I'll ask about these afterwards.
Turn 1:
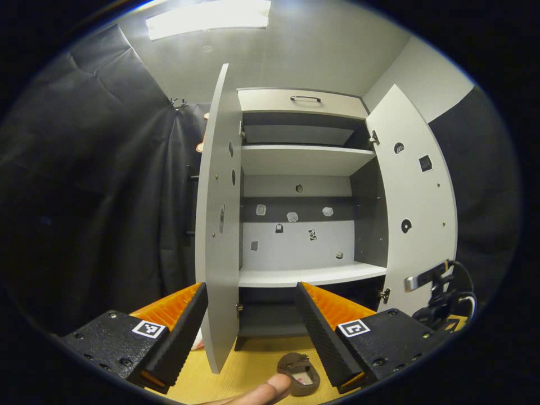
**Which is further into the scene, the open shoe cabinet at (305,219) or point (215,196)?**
open shoe cabinet at (305,219)

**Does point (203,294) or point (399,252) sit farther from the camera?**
point (399,252)

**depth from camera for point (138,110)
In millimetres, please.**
529

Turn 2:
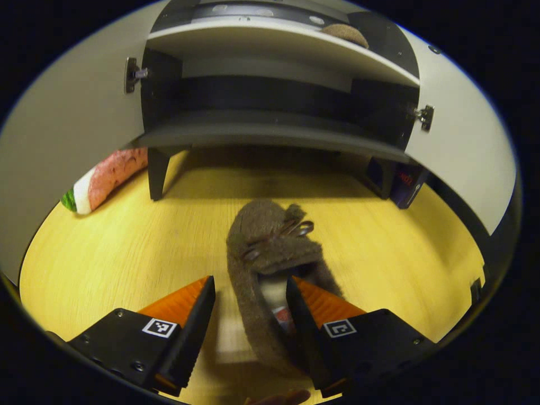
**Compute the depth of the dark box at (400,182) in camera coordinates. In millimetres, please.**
326

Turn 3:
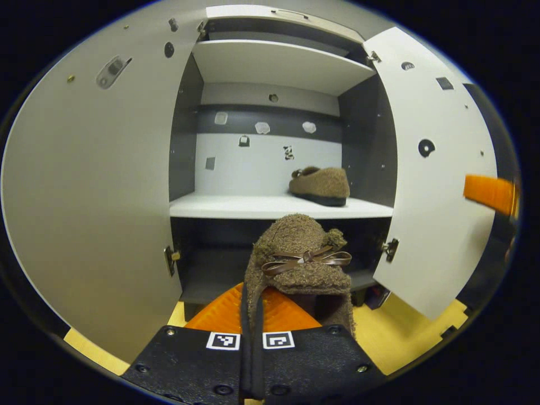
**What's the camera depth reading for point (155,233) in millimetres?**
209

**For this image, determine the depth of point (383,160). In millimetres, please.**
370

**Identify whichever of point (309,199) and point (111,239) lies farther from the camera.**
point (309,199)

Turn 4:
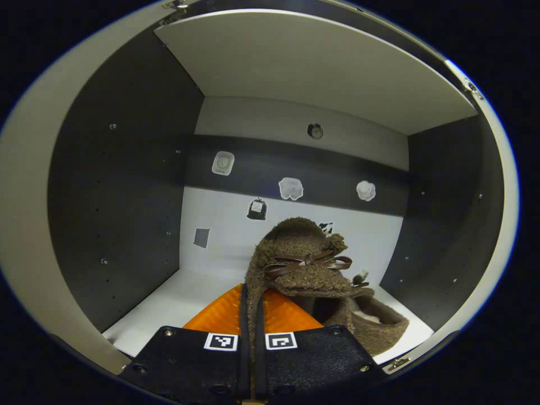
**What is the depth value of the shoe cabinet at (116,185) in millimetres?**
130

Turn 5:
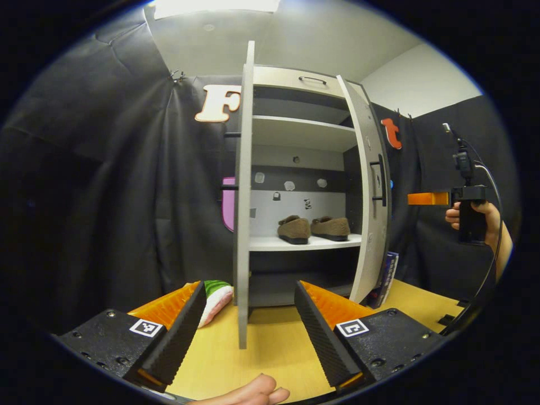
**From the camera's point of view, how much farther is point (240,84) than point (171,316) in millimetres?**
727

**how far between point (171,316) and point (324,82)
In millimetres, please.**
840

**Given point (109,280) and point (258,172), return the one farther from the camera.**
point (258,172)

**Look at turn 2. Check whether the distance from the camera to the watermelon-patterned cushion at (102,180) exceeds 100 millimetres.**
Yes.

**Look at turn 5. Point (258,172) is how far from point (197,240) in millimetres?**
446

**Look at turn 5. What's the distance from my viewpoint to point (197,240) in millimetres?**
767

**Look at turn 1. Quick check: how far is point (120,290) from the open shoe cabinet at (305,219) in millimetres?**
815

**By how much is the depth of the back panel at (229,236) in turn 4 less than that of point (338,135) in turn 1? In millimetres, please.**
384

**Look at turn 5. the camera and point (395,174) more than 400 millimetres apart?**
Yes.

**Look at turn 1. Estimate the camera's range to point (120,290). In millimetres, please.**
415

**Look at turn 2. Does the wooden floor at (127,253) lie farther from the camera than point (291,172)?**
No.

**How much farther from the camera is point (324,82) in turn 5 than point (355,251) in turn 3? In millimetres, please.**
81

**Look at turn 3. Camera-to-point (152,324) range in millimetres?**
150

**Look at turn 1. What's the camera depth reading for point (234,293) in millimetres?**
354

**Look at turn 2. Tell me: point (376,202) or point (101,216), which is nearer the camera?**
point (101,216)

